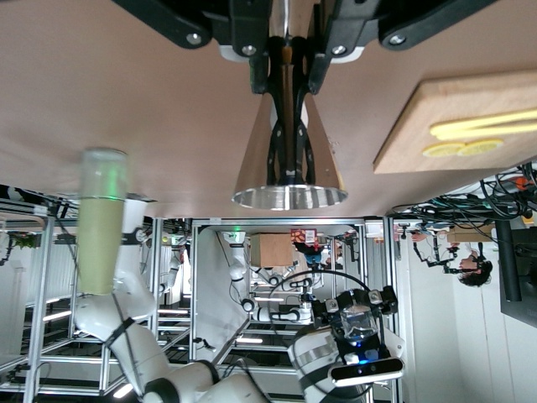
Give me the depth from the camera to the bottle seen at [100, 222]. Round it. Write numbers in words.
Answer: fifty-one centimetres
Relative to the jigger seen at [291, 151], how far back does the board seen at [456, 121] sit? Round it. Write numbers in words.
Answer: twenty-five centimetres
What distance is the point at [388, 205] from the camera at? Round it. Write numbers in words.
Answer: one hundred twenty-six centimetres
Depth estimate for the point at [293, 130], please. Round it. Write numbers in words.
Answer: twelve centimetres
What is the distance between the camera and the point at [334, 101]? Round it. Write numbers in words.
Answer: thirty-six centimetres
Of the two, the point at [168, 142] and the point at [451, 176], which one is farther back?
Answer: the point at [451, 176]
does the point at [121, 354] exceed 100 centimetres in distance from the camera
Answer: no
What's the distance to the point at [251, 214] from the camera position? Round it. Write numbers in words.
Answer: one hundred fifty-eight centimetres
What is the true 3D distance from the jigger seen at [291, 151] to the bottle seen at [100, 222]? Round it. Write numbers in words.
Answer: forty-nine centimetres
